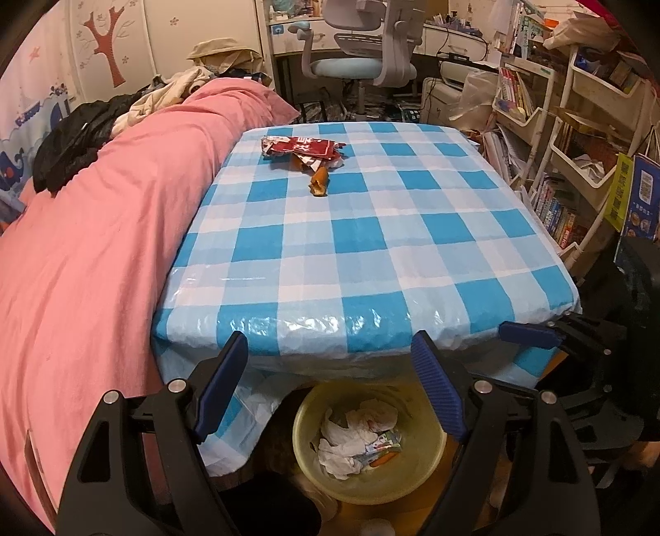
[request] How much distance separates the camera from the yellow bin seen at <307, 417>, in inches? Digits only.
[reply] 13.2
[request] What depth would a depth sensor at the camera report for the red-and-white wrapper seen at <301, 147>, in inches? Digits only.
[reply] 15.2
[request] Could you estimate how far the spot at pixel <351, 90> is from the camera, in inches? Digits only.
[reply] 57.6
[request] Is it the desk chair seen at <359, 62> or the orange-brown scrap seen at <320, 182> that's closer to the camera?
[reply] orange-brown scrap
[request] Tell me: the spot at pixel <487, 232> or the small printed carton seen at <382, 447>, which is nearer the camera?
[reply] spot at pixel <487, 232>
